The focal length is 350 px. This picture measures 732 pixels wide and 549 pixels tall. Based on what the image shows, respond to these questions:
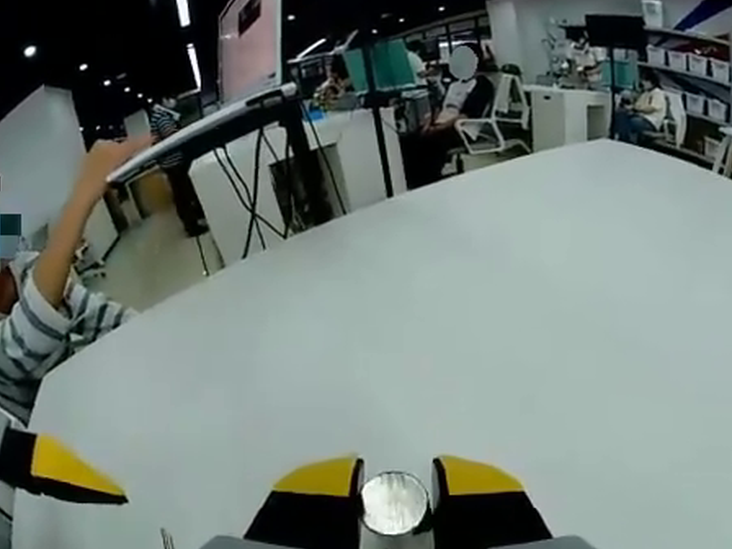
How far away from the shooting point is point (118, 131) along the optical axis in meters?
3.681

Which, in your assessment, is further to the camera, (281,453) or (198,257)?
(198,257)

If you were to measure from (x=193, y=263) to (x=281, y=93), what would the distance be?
2.386 metres

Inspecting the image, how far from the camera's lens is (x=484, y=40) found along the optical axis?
4345 mm

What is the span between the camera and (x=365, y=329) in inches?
9.64

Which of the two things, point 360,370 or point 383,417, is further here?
point 360,370

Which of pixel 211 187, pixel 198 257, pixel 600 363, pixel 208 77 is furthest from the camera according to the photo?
pixel 208 77

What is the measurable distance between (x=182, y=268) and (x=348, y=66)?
186.4 centimetres

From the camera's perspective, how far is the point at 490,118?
2110mm

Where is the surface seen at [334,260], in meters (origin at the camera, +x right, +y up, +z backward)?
(-0.031, 0.014, -0.344)

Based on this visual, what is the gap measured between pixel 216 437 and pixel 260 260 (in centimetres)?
23.2

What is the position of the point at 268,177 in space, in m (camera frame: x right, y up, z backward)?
(-0.530, 0.538, -1.796)

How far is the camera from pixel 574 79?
10.302ft

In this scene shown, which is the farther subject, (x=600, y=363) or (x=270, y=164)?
(x=270, y=164)

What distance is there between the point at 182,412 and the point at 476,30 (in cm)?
601.2

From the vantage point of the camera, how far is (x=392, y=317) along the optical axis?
0.815 feet

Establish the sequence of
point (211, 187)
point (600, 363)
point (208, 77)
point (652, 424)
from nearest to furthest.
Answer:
point (652, 424) < point (600, 363) < point (211, 187) < point (208, 77)

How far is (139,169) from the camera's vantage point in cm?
32.1

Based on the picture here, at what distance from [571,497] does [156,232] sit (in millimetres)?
4410

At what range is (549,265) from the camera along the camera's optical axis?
0.266 m

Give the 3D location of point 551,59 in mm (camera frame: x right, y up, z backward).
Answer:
(2670, 3281, -3872)

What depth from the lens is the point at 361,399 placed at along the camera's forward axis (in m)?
0.191

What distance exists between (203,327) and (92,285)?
3659 millimetres
